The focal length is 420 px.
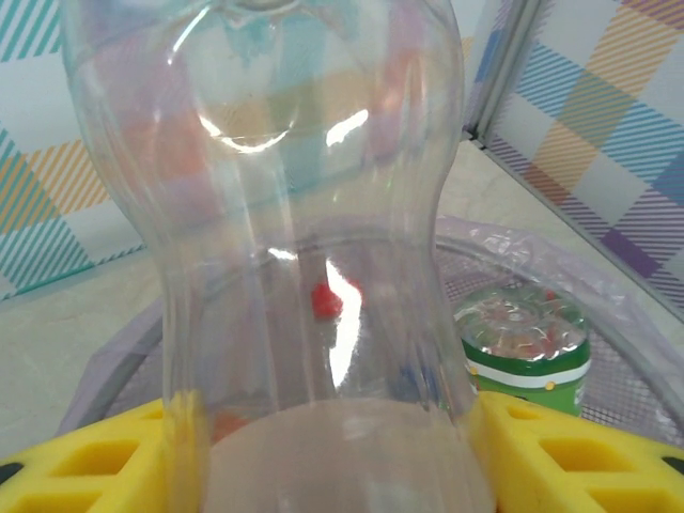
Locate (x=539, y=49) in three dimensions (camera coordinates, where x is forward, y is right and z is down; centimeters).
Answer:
(65.7, 32.1, -32.9)

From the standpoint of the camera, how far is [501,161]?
0.747 meters

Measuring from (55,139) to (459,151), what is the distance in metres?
0.591

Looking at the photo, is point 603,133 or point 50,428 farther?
point 603,133

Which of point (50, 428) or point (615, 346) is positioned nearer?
point (615, 346)

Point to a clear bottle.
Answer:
(310, 214)

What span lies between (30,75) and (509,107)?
69.9 centimetres

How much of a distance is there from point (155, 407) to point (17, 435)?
0.452 metres

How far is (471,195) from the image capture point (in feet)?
2.184

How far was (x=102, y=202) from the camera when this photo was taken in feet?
1.623

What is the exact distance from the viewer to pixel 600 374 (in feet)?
0.630

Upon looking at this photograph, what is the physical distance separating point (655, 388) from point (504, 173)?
0.582m

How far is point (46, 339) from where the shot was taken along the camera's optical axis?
0.469m

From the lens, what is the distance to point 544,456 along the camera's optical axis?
63 mm

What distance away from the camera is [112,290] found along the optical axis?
514mm

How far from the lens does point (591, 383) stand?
194mm

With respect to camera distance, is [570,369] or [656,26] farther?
[656,26]

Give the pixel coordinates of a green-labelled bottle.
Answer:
(524,342)

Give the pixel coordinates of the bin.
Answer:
(534,257)

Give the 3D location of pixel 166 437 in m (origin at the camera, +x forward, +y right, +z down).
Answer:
(0.071, -0.029, 0.031)
